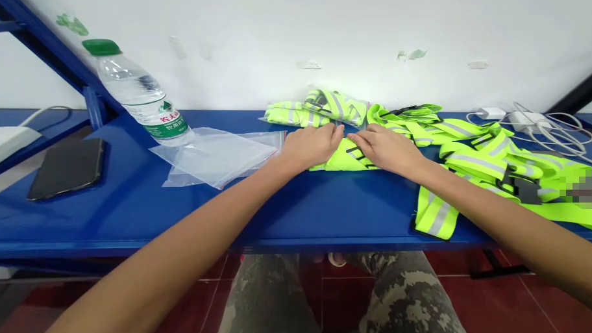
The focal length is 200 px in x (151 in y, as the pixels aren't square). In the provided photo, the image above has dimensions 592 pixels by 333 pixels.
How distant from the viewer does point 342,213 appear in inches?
12.32

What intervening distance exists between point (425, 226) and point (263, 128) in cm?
41.5

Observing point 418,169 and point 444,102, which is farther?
point 444,102

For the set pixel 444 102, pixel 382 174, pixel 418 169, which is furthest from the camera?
pixel 444 102

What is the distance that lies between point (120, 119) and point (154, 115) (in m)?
0.290

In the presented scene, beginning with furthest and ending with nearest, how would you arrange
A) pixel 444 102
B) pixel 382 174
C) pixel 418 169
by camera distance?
pixel 444 102 → pixel 382 174 → pixel 418 169

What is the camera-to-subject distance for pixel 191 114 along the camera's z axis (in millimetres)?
551

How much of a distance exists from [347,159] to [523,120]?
456 mm

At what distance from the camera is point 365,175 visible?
0.342m

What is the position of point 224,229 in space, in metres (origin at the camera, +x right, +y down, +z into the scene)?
(-0.072, 0.084, 0.241)

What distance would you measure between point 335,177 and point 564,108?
689 mm

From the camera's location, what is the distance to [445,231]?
243 millimetres

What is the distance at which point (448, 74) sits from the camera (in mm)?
458

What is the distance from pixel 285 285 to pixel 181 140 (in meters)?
0.440

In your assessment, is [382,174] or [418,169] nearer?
[418,169]

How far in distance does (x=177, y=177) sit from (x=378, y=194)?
1.081 feet

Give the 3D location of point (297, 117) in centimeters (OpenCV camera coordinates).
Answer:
(0.6, -14.2, 42.8)

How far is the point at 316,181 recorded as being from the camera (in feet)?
1.185

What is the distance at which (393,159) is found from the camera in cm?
27.5

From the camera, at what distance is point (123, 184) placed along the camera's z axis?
31.78 inches

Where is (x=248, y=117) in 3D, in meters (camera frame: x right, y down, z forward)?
(-0.115, -0.166, 0.515)

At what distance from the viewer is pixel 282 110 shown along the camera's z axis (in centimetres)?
43.6

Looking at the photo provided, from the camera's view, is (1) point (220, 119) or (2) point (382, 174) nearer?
(2) point (382, 174)
